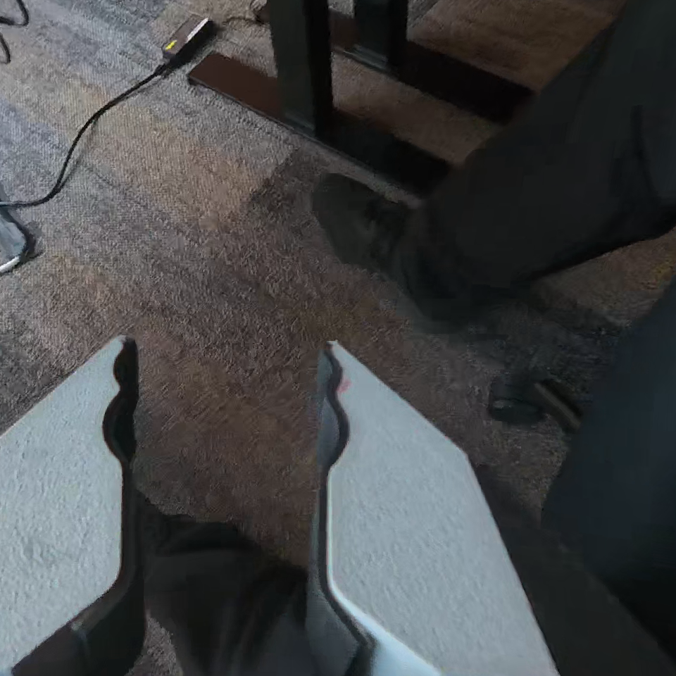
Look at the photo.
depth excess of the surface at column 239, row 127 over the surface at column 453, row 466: 1009 millimetres
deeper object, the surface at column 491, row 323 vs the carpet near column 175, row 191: The carpet near column 175, row 191
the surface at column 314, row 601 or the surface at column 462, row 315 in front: The surface at column 314, row 601
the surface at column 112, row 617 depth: 62 millimetres
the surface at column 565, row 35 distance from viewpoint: 1132 millimetres
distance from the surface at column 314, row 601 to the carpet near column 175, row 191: 1061 millimetres
